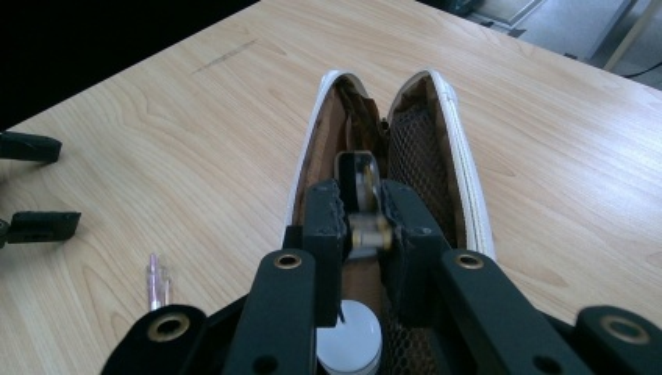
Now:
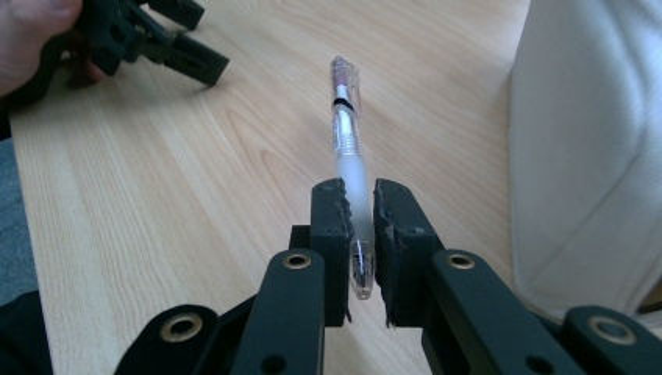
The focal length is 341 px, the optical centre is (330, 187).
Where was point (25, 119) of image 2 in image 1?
out of view
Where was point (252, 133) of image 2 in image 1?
[105, 292]
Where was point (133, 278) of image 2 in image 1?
out of view
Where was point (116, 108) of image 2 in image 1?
out of view
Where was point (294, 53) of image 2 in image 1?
[151, 181]
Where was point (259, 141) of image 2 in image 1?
[111, 301]
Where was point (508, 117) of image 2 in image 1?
hidden
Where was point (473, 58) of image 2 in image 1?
hidden
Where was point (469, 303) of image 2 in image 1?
on the gripper
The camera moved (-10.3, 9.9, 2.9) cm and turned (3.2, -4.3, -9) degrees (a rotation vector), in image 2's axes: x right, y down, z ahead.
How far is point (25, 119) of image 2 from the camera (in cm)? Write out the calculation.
Same point in image 1: out of view, so can't triangulate
Depth by eye ≈ 23.5 cm
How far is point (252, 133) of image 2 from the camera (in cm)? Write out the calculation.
Same point in image 1: (105, 292)
Lens distortion: small
Corrected for the turn = (105, 292) rotated by (-3.2, 4.3, 9) degrees = (122, 274)
Shift in y = 274 − 133 = 141 px
Pixels from centre = 274 − 187 = 87 px
Depth = (focal length × move down − pixels from centre × move ahead) ÷ shift = (341 × 9.9 − 87 × 2.9) ÷ 141 = (3375.9 − 252.3) ÷ 141 = 3123.6 ÷ 141 = 22.2 cm
